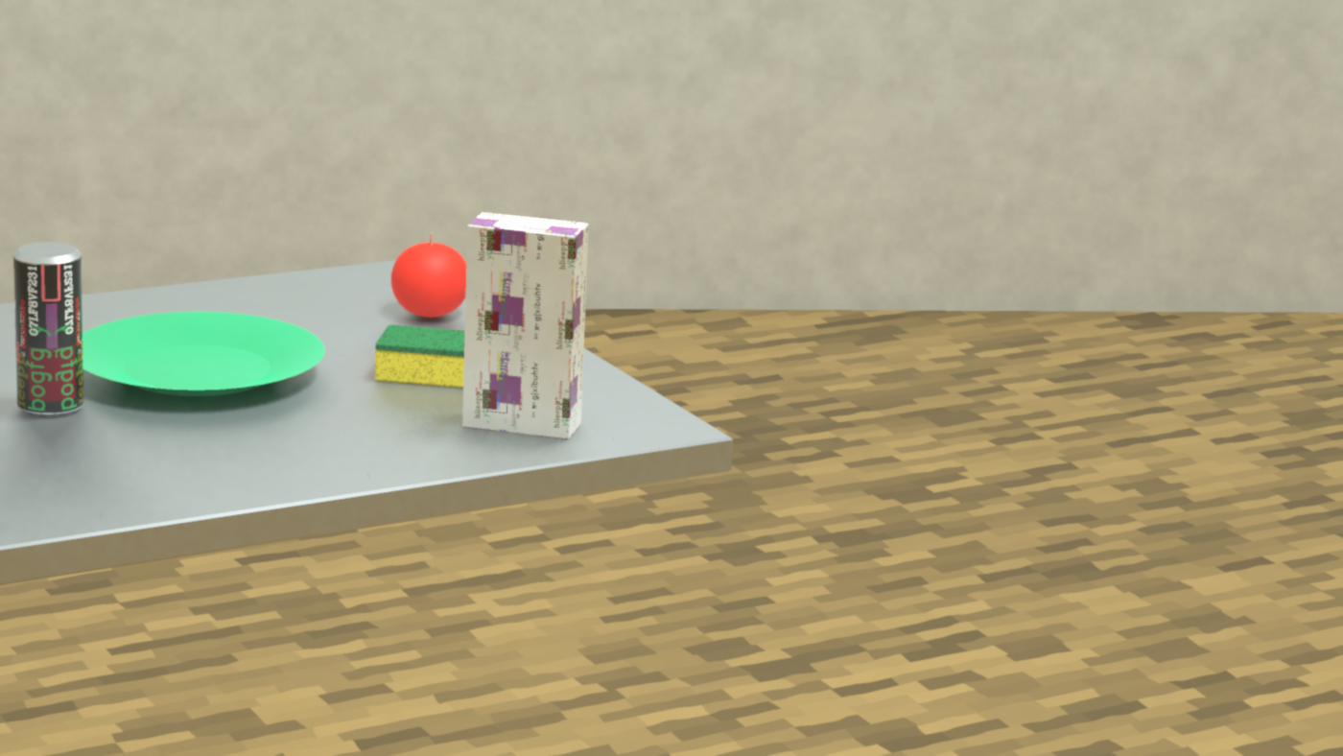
> Using depth, how far is the spot at pixel column 1138, row 264 from the sponge located at column 420, row 356?
about 2.98 metres
> Using depth, how far is the spot at pixel column 551, row 374 from the can located at column 48, row 329?
about 0.40 metres
> Using depth, how far is the spot at pixel column 730, row 253 from the plate located at column 199, row 352?
about 2.69 metres
